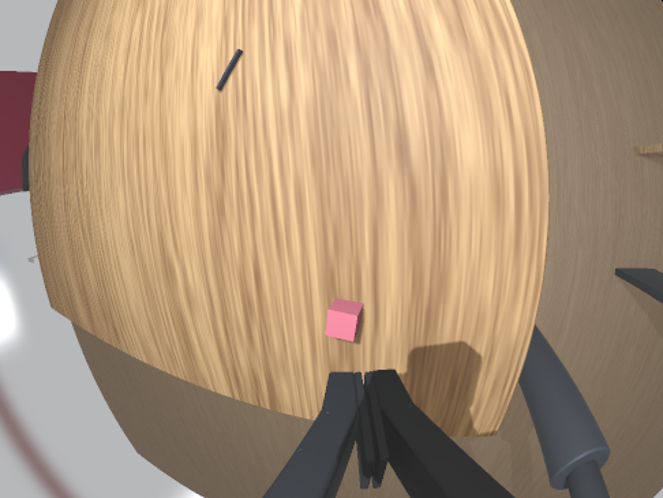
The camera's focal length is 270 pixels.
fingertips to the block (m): 0.115
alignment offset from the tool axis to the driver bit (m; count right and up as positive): -0.098, 0.176
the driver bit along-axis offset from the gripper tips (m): 0.163
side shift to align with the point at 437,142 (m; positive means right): 0.064
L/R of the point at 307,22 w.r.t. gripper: left
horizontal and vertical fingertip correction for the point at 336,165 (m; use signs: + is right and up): -0.005, 0.078
